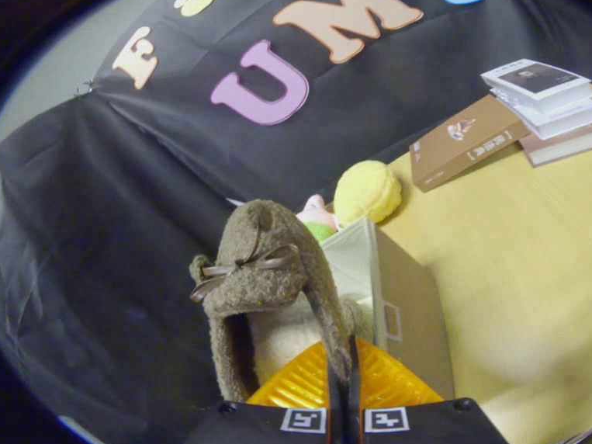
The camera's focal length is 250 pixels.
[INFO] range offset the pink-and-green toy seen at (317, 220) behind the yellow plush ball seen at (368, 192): 10.1 centimeters
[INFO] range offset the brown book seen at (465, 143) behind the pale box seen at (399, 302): 17.6 centimeters
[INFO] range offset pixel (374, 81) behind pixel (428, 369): 47.3 centimeters
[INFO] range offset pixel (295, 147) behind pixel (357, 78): 21.5 centimeters
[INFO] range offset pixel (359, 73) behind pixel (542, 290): 46.0 centimeters
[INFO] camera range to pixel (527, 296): 20.0 centimeters
